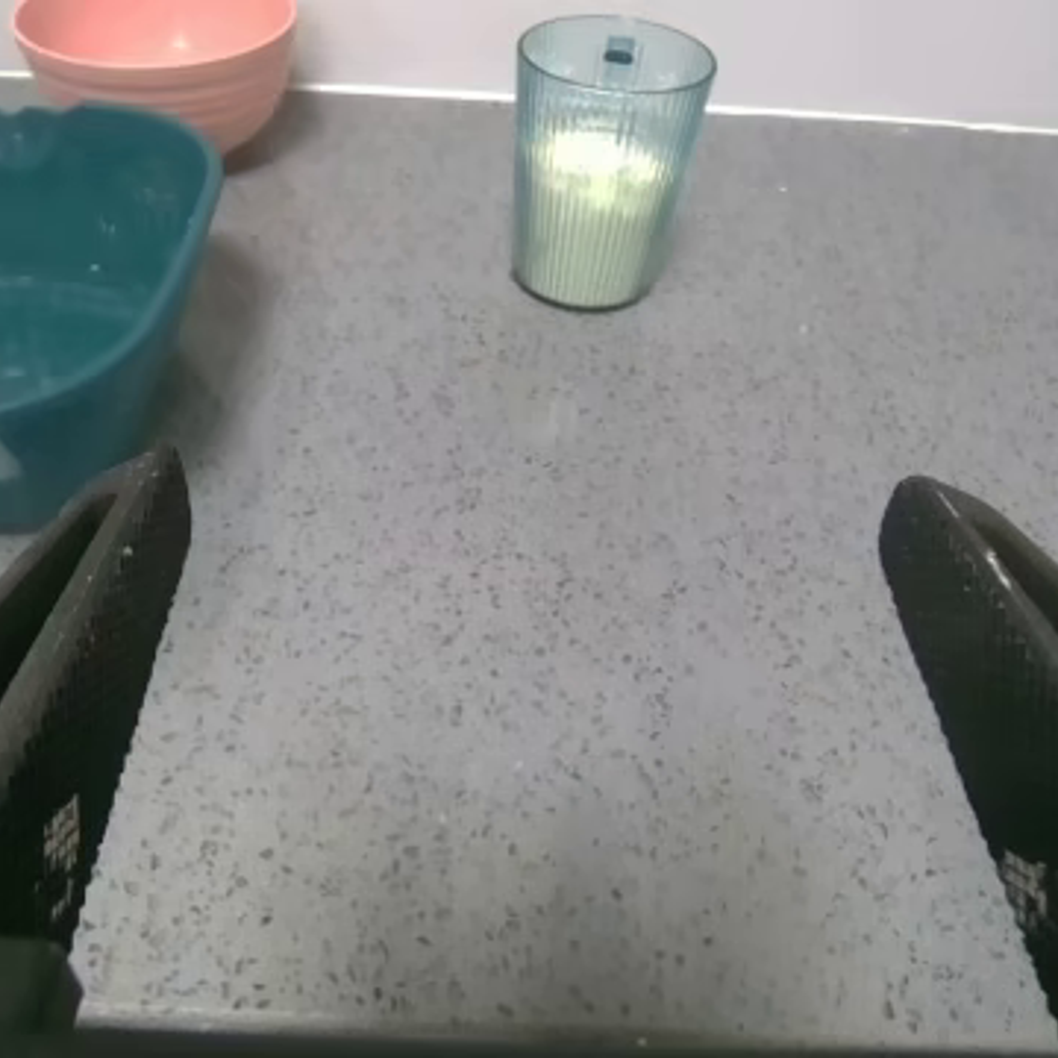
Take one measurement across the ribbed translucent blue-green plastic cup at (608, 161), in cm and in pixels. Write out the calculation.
Real size ~ 7.1 cm
Edges: (518, 159), (686, 163)
Apparent size = sqrt((686 - 518)**2 + (163 - 159)**2) = 168 px
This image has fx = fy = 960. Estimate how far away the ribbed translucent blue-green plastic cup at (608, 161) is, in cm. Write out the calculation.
Depth = focal length * real size / apparent size = 960 * 7.1 / 168 = 40.6 cm
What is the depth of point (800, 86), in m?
0.605
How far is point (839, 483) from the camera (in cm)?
38.1
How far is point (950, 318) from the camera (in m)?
0.467
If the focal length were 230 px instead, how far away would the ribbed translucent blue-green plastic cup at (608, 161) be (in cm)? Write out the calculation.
Depth = focal length * real size / apparent size = 230 * 7.1 / 168 = 9.7 cm
